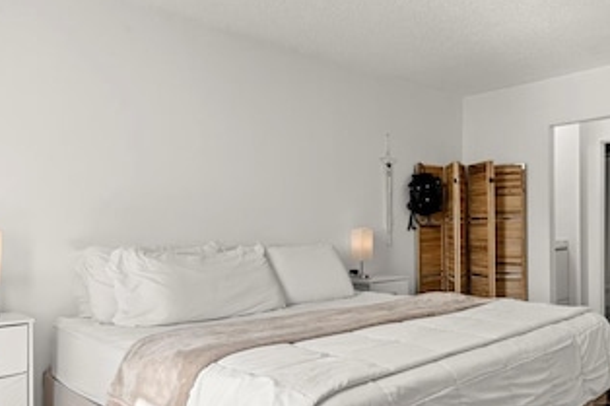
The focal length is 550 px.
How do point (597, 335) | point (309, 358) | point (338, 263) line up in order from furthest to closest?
point (338, 263)
point (597, 335)
point (309, 358)

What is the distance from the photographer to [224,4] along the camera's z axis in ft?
11.4

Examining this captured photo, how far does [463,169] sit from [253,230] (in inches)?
100

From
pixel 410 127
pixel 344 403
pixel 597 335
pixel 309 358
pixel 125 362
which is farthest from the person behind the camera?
pixel 410 127

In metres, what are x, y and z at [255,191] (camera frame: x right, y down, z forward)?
(-0.35, -0.07, 3.95)

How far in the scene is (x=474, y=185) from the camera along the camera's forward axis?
5521mm

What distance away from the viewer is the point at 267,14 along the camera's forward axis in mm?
3632

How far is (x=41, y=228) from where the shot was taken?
294cm

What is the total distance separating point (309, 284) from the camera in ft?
11.3

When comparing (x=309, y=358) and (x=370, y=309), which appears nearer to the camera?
(x=309, y=358)

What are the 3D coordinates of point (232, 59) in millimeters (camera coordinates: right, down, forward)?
(-497, -972, 3888)

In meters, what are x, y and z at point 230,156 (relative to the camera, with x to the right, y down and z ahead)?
(-0.51, -0.31, 3.82)

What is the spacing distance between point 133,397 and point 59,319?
1098 millimetres

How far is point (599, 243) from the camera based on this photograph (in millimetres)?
5940

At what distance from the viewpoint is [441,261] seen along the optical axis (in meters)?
5.44

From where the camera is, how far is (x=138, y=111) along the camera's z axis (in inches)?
133

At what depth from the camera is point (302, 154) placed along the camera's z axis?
4.30m

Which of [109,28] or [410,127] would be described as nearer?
[109,28]

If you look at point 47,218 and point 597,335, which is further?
point 47,218

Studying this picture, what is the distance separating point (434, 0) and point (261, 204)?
1750 millimetres

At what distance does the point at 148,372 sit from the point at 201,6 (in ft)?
7.81

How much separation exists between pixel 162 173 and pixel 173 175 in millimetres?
81

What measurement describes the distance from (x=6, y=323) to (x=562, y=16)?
375 cm
